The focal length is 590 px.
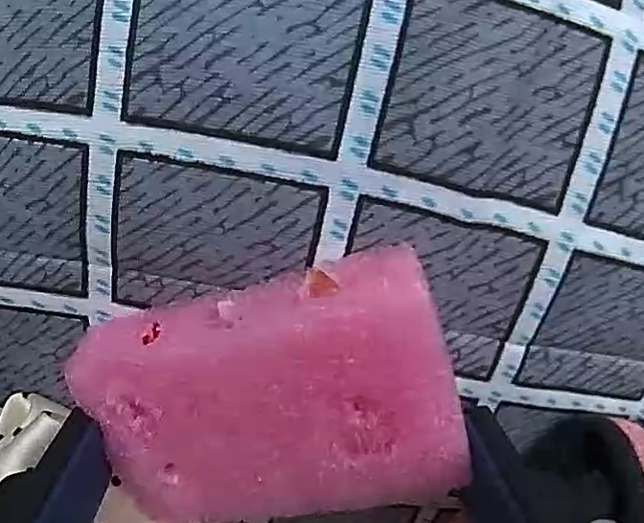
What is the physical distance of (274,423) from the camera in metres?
0.100

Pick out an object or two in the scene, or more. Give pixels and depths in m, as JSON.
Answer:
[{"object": "pink sponge", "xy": [271, 385], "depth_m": 0.098}]

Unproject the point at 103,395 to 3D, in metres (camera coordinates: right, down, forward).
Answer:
(-0.041, 0.025, 0.102)

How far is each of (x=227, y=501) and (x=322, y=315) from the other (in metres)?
0.045

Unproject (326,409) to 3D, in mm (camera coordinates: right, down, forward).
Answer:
(1, 25, 98)

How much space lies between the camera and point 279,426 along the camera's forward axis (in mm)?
100

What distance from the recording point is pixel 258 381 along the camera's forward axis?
9.8 centimetres

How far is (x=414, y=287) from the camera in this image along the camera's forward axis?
9.6cm

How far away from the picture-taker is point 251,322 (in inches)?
3.87

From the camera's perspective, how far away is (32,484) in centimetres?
8.3

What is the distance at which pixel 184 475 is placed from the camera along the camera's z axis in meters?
0.107

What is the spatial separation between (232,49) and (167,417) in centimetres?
7.5

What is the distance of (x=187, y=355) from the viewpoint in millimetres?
98
